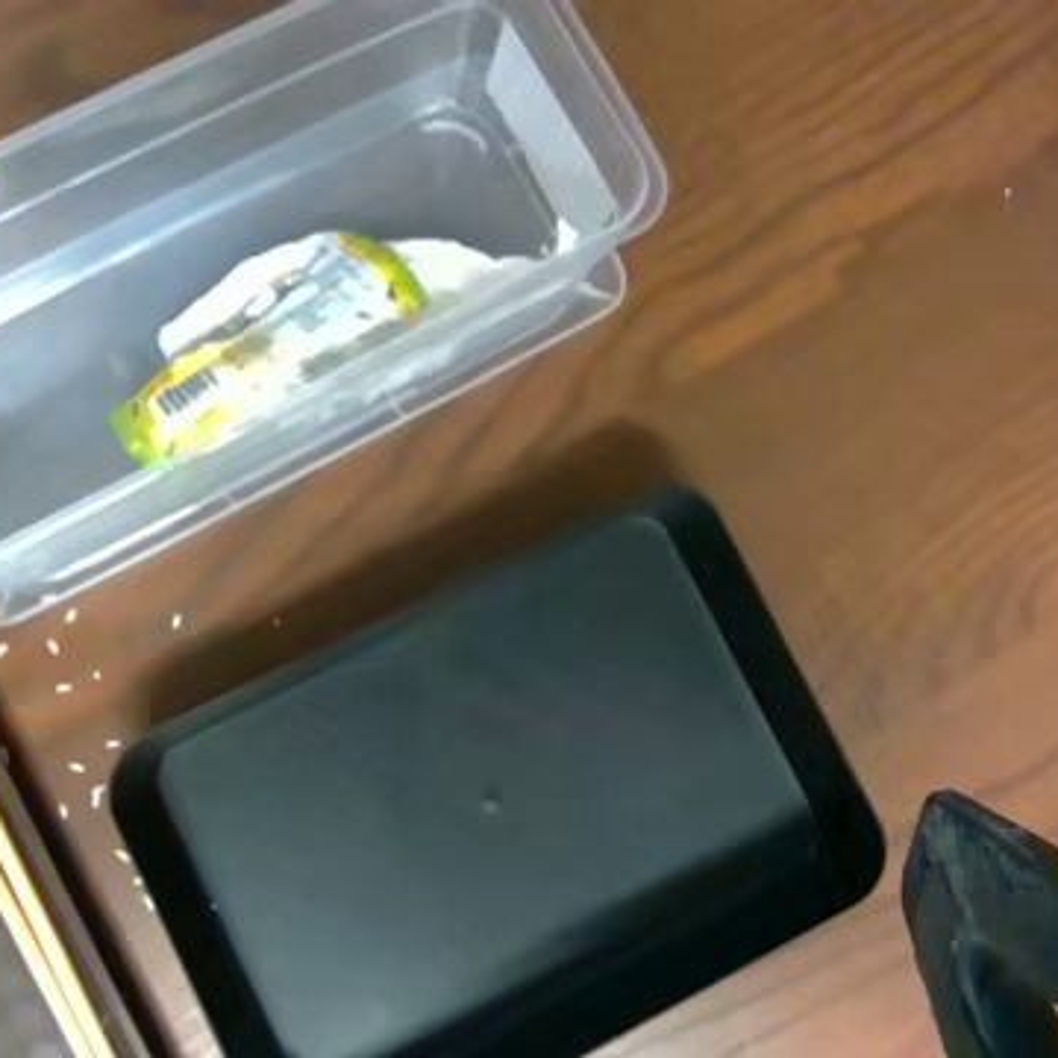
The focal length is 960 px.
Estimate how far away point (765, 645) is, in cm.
40.4
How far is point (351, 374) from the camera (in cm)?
34.0
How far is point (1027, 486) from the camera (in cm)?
43.7
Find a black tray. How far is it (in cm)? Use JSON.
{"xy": [512, 818], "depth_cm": 40.7}
